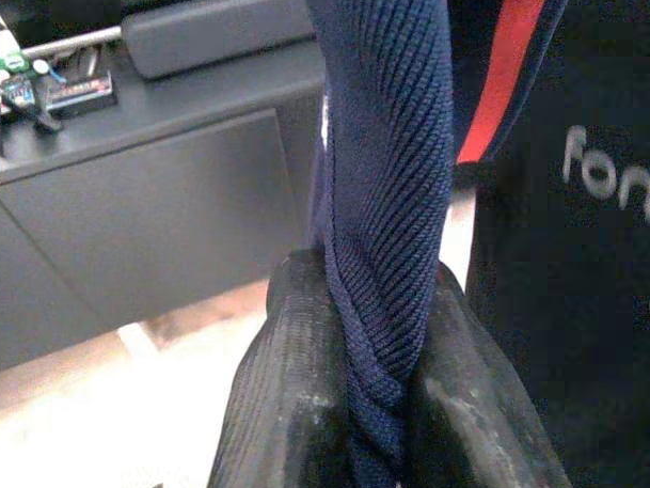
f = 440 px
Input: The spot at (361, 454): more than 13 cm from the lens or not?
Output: No.
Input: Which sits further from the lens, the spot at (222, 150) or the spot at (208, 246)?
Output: That would be the spot at (208, 246).
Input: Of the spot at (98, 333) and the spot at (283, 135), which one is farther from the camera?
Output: The spot at (98, 333), I'd say.
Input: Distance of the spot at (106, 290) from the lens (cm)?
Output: Estimated at 70.8 cm.
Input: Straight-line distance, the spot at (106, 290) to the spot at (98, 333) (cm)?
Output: Approximately 10.4 cm.
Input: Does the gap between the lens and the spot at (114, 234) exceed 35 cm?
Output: Yes.
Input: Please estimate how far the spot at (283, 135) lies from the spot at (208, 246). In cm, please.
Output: The distance is about 22.0 cm.
